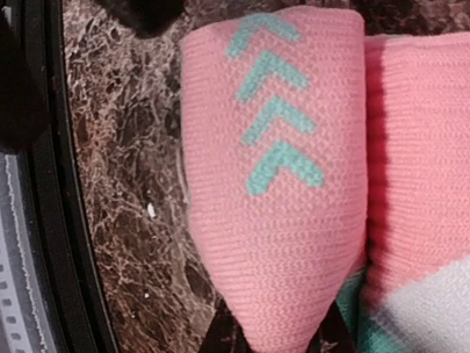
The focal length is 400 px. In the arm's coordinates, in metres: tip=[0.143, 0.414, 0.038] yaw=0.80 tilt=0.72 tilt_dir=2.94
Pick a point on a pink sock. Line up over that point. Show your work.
Pink sock: at (275, 120)
Going straight down, the gripper lands at: (277, 304)
Gap right in the image ~ 0.004 m
Gap up in the image ~ 0.037 m
Image right, in the arm's axes = (cos(yaw), sin(yaw)) = (cos(0.80), sin(0.80)) = (0.697, 0.717)
Image up, in the arm's axes = (-sin(yaw), cos(yaw)) = (-0.717, 0.697)
Move = gap right * image right + gap up * image up = 0.004 * (0.697, 0.717) + 0.037 * (-0.717, 0.697) = (-0.024, 0.029) m
Target = tip + move = (0.143, 0.414) + (-0.024, 0.029) = (0.119, 0.443) m
Distance to move = sqrt((-0.024)**2 + 0.029**2) = 0.038 m
Lined up before moving (within 0.02 m)? 0.038 >= 0.02, so no
